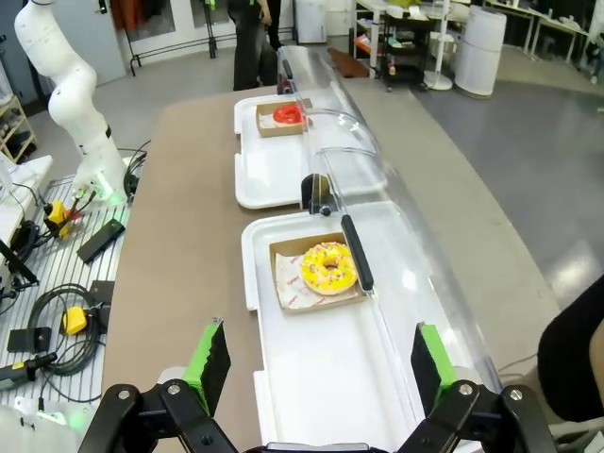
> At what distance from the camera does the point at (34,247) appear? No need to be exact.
79 centimetres
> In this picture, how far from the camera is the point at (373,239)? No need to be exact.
48 centimetres
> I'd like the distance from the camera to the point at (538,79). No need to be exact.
331 centimetres
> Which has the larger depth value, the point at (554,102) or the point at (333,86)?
The point at (554,102)
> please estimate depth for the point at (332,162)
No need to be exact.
49 centimetres
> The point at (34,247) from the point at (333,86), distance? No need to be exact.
94 centimetres
